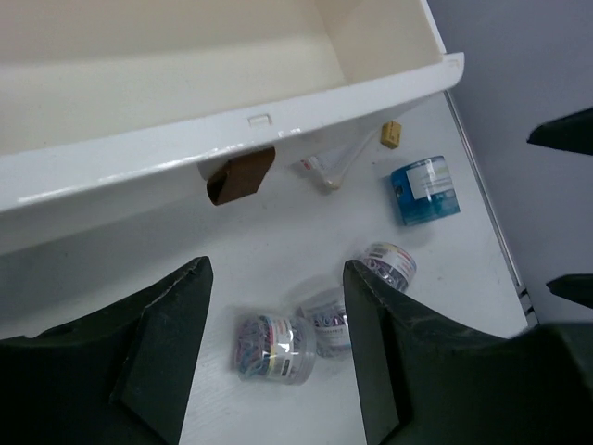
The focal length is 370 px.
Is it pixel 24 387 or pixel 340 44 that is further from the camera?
pixel 340 44

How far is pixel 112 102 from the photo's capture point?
0.548ft

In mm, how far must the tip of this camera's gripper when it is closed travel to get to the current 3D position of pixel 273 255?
221

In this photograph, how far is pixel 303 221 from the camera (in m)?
0.394

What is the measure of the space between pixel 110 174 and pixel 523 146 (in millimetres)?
609

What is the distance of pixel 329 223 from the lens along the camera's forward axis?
0.410 metres

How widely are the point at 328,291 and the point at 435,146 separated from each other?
282mm

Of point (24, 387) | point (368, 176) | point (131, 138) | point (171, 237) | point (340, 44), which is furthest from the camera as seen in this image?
point (368, 176)

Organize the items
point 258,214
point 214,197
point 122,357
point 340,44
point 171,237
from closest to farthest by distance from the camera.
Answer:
point 122,357
point 214,197
point 340,44
point 171,237
point 258,214

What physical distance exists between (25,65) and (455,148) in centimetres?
53.4

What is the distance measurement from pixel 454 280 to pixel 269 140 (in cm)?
44.0

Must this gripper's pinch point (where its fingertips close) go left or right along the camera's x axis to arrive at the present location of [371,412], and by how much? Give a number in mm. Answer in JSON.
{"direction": "right", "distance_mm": 27}

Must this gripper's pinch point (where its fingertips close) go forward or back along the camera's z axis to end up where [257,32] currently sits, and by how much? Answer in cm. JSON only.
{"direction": "forward", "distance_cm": 6.2}

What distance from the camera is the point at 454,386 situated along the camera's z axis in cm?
5.2

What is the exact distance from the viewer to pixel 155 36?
0.182 metres

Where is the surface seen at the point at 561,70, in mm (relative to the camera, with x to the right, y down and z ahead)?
(365, -208, 483)

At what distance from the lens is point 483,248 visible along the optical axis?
1.742 ft

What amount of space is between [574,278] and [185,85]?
0.684 ft

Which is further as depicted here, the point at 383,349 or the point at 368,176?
the point at 368,176

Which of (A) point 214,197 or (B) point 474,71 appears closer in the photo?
(A) point 214,197

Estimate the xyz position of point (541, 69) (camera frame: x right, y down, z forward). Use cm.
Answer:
(35.0, -21.8, 50.0)

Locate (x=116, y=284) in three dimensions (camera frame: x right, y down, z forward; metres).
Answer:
(-0.143, 0.048, 0.298)

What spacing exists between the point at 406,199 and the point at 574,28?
316mm

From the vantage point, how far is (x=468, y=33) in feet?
1.838

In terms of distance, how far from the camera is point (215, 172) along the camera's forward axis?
144 mm

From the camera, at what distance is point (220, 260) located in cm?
34.4

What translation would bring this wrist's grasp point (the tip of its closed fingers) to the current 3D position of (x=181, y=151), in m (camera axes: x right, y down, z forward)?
(-0.028, -0.040, -0.037)
